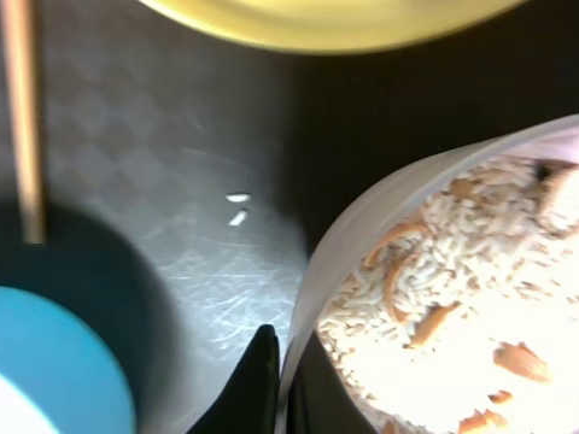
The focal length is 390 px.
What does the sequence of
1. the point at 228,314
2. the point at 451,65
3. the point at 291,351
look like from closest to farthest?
the point at 291,351, the point at 451,65, the point at 228,314

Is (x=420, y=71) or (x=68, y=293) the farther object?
(x=68, y=293)

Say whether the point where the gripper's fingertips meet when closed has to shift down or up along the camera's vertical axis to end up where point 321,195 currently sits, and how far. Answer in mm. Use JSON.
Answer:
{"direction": "up", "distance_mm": 41}

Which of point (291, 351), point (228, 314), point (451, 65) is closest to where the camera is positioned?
point (291, 351)

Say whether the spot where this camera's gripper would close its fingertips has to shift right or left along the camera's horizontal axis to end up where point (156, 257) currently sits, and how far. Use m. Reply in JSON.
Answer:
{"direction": "left", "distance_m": 0.044}

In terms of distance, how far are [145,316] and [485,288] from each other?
11.5cm

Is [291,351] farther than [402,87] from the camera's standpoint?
No

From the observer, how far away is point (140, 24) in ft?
0.385

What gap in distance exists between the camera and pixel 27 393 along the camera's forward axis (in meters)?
0.102

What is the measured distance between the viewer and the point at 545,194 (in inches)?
4.44

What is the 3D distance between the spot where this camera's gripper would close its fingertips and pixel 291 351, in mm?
22

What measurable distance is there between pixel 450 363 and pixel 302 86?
0.097m

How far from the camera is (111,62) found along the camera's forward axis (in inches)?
4.75

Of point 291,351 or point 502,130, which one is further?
point 502,130

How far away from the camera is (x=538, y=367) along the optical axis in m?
0.124

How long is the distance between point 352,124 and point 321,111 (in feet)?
0.034

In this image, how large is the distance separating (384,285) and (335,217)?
0.026 metres

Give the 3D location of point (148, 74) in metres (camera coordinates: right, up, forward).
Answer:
(-0.044, 0.045, 0.120)

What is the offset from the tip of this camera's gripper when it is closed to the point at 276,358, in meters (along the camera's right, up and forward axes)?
(0.000, 0.007, -0.019)

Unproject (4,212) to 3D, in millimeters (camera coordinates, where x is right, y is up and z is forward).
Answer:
(-102, 2, 136)

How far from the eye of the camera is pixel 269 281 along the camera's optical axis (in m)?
0.133

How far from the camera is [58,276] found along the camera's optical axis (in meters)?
0.140

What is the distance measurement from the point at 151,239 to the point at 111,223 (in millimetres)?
15

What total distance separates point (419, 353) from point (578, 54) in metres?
0.097

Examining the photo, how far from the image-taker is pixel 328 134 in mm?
120

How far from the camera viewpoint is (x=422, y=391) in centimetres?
12.4

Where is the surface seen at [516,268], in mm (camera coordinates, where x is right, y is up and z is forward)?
(68, -15, 118)
